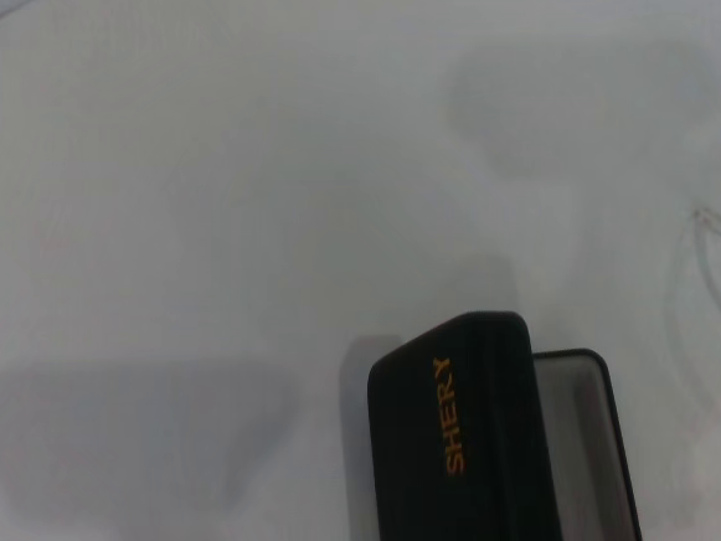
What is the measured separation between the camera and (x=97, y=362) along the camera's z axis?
0.263 metres

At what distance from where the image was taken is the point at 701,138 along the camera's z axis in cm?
29.5

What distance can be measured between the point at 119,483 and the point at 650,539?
173mm

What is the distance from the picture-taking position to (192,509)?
9.76 inches

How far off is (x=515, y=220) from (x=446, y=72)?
68mm

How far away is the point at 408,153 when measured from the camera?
0.955 ft

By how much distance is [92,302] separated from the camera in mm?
270

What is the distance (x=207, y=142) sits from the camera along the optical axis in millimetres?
290

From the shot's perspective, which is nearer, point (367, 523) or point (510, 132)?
point (367, 523)

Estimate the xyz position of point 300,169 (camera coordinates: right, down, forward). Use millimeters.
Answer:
(-23, -39, 288)

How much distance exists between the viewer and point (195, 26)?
1.003 feet

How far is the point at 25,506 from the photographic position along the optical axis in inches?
9.72

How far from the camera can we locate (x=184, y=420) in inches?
10.13

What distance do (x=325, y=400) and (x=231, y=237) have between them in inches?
2.75

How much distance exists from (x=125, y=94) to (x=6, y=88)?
1.81 inches

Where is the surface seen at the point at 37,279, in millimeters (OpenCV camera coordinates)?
(-116, 3, 271)

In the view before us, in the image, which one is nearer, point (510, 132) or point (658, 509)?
point (658, 509)

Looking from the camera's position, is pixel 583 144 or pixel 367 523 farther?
pixel 583 144

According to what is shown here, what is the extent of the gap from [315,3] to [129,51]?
0.253 feet

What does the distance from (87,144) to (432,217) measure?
0.134 m

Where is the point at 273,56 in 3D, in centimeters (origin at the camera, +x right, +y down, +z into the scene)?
(-3.5, -8.6, 30.3)
